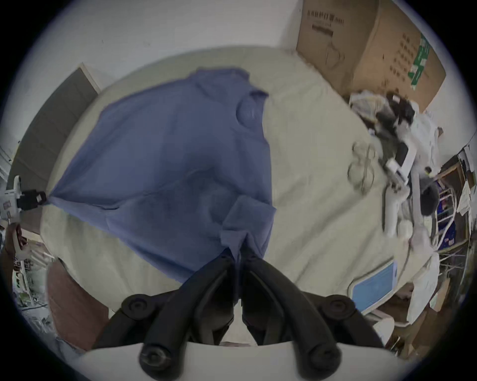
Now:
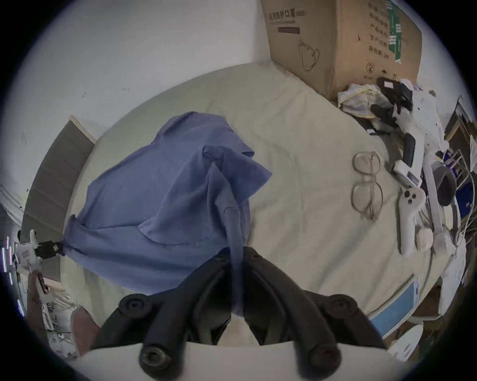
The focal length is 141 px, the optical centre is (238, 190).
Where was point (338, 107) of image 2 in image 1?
[349, 104]
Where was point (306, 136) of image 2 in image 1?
[317, 117]
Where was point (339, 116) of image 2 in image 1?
[348, 112]
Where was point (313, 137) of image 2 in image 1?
[323, 119]
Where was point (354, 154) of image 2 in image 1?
[355, 141]
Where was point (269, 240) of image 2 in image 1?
[277, 186]
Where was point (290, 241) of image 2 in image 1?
[295, 191]
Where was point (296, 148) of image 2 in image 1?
[308, 123]
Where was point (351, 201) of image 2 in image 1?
[348, 174]
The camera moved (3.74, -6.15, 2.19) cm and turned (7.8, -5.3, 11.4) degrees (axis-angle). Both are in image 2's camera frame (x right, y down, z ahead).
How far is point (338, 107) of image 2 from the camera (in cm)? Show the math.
Same point in image 1: (349, 104)
Lens distortion: too large to triangulate
Estimated depth ~ 28.1 cm
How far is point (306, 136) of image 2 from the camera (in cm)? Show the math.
Same point in image 1: (317, 117)
Lens distortion: too large to triangulate
Estimated depth ~ 25.3 cm
